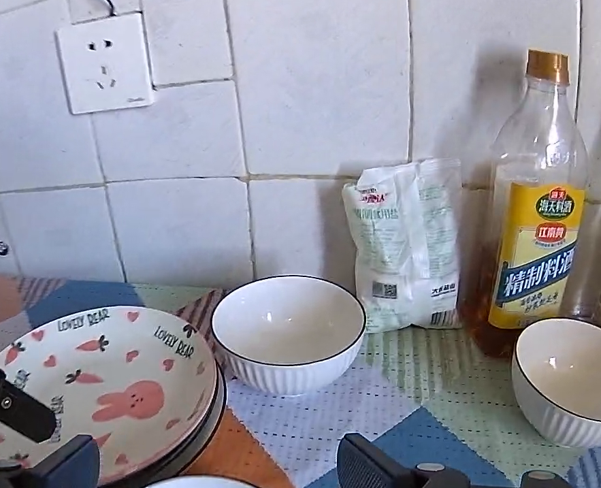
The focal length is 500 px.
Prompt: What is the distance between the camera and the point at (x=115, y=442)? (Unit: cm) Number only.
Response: 30

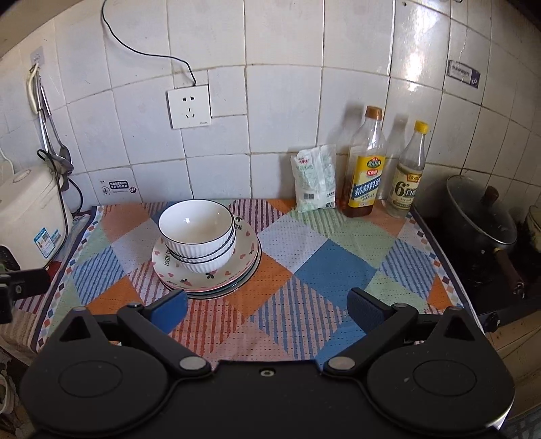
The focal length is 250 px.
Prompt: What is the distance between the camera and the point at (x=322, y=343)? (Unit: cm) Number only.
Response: 34

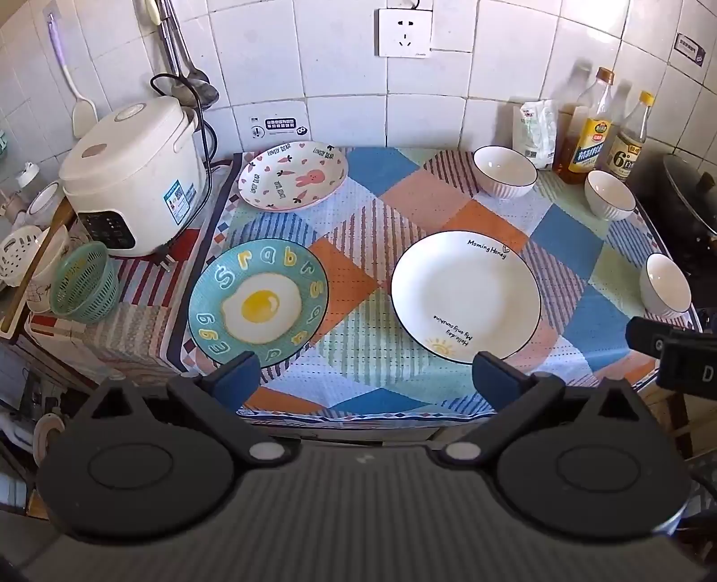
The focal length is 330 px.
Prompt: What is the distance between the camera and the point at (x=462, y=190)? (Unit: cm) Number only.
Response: 59

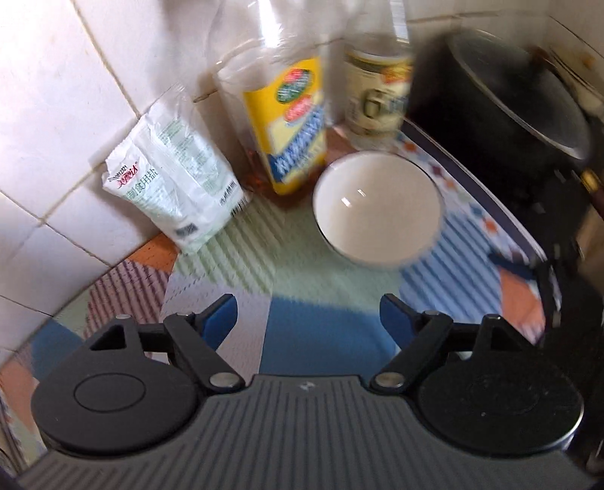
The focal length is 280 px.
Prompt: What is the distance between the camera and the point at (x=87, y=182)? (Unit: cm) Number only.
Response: 20

